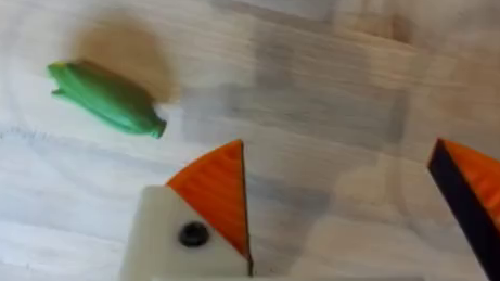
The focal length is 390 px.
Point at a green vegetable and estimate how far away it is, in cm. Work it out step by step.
Position in the image: (106, 99)
Opposite edges: (48, 65), (165, 126)
Size in pixels = sqrt((165 - 48)^2 + (126 - 65)^2) = 132 px
Real size ≈ 9.5 cm
Distance = focal length * real size / size in pixels = 390 * 9.5 / 132 = 28.1 cm
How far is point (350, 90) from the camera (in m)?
0.33
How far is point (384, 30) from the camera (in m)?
0.31
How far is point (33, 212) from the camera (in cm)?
34.3
